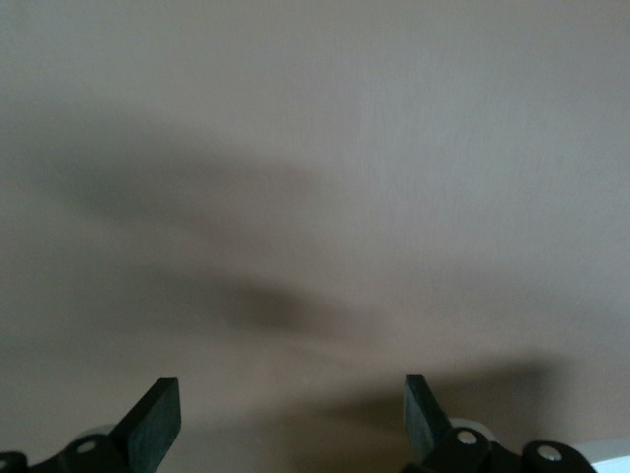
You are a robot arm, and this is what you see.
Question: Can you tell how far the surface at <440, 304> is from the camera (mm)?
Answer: 232 millimetres

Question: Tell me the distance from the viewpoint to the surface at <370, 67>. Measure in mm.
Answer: 198 millimetres

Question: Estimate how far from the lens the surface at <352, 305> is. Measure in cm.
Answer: 22.9 centimetres

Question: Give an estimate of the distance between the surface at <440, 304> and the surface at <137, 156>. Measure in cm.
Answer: 19.2 centimetres

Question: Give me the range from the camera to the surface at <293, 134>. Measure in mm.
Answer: 204 millimetres

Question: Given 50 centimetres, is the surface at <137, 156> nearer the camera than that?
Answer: Yes

